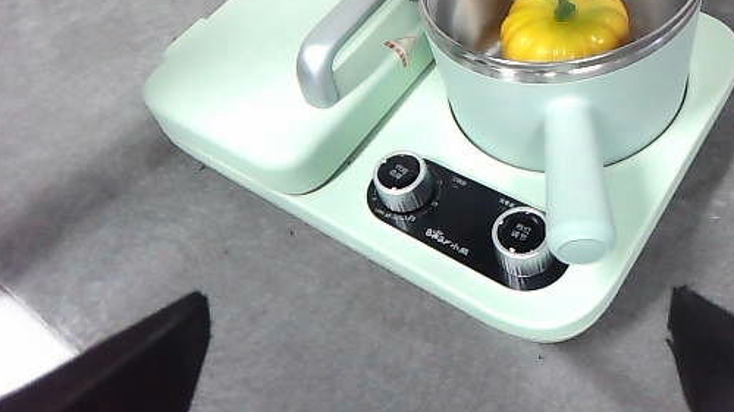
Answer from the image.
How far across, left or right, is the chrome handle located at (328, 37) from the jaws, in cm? 6.8cm left
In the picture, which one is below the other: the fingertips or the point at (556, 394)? the point at (556, 394)
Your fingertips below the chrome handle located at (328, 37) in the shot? yes
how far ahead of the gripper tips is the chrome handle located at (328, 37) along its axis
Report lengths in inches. ~11.8in
